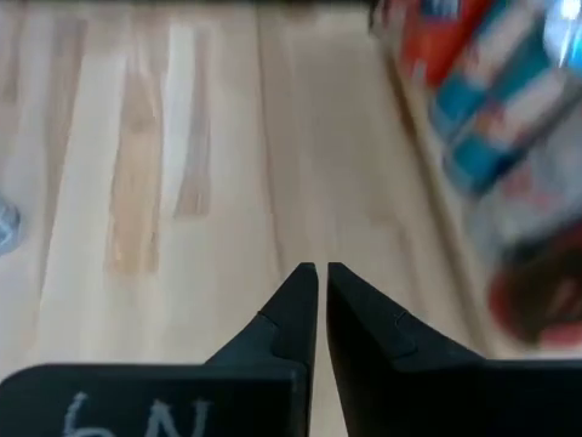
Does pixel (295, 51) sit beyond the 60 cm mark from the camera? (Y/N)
N
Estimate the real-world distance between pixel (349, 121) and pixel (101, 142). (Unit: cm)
24.3 cm
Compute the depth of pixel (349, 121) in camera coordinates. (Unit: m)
0.407 m
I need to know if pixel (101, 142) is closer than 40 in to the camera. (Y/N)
Y
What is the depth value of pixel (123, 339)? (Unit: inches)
11.6 in
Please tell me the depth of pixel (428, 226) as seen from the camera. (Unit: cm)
36.4 cm
